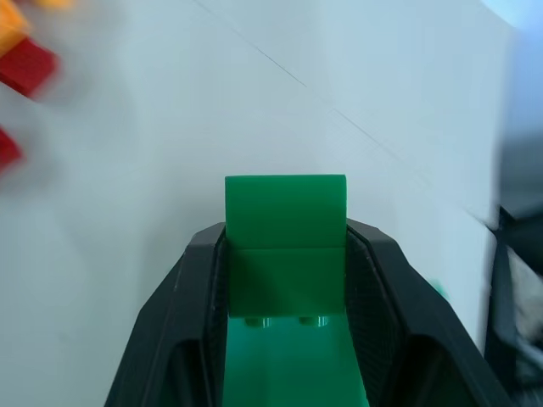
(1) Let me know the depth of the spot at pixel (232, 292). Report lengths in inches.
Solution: Around 3 in
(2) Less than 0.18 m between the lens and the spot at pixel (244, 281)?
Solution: Yes
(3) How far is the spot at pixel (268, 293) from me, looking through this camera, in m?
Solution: Around 0.09 m
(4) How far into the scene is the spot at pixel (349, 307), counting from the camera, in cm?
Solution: Around 8 cm
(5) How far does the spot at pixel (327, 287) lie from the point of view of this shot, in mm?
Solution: Around 85 mm
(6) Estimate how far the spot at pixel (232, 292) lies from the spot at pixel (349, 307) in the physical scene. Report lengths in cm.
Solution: Around 3 cm
